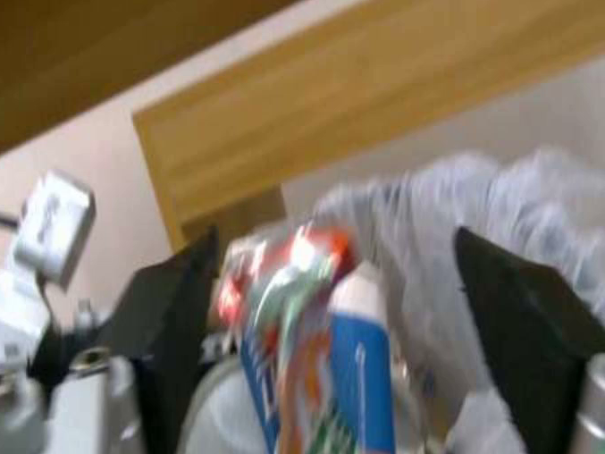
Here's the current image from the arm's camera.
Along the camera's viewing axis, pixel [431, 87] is 37.3cm out.
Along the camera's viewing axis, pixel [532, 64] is 35.4cm out.
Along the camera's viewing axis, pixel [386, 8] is 35.8cm out.
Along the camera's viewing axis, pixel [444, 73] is 37.0cm out.
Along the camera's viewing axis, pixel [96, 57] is 74.0cm out.
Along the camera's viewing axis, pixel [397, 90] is 37.8cm out.
